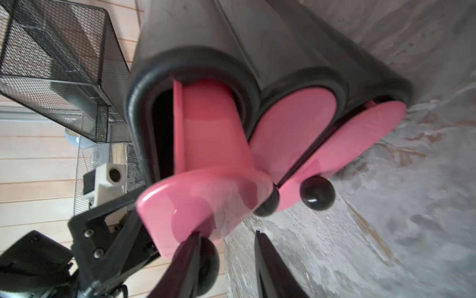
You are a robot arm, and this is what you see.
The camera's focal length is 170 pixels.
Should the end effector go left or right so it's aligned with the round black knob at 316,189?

For the round black knob at 316,189, it's right.

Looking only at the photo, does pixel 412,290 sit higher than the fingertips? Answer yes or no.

No.

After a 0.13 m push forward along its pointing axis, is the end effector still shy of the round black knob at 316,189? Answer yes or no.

No.

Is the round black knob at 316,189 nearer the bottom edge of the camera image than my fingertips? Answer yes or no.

No.

